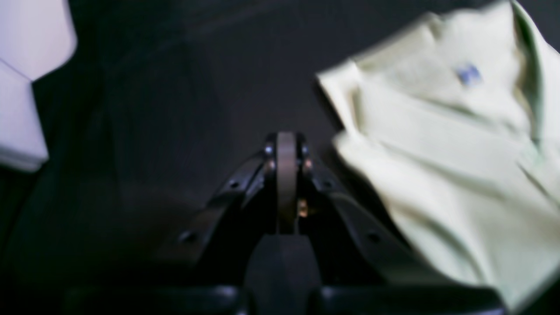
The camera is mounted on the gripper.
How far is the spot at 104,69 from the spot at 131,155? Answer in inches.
4.2 in.
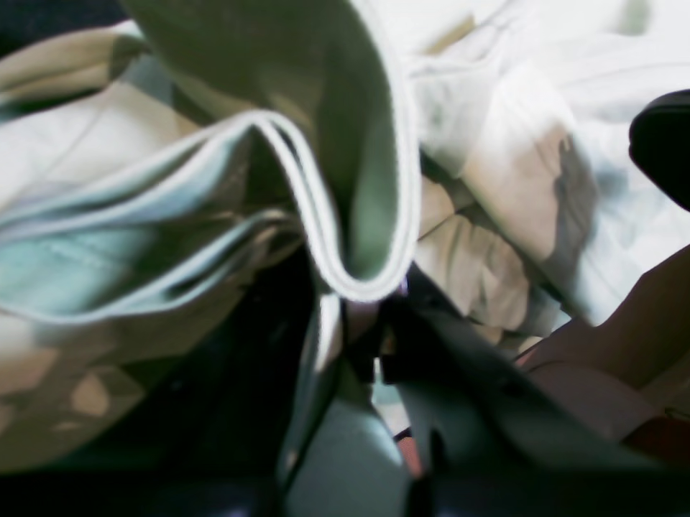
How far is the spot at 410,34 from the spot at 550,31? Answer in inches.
2.8 in.
